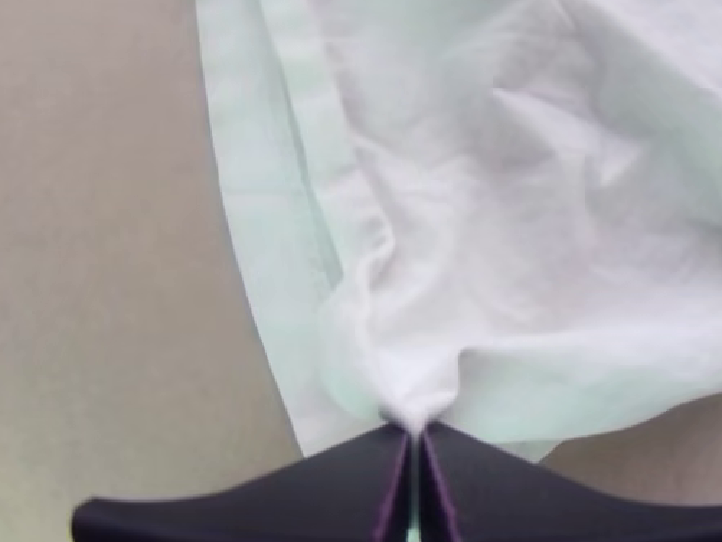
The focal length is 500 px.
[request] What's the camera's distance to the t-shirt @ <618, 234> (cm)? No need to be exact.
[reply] roughly 18 cm
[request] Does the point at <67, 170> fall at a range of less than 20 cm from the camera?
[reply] yes
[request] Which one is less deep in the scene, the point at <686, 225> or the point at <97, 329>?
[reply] the point at <97, 329>
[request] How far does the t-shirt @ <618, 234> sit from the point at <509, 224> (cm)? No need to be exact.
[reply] roughly 5 cm
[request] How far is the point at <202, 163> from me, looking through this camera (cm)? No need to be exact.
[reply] roughly 17 cm
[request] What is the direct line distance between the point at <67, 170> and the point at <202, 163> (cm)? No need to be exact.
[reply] roughly 5 cm
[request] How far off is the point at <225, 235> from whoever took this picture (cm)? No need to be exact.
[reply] roughly 17 cm
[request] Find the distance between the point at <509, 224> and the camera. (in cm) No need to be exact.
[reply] roughly 18 cm
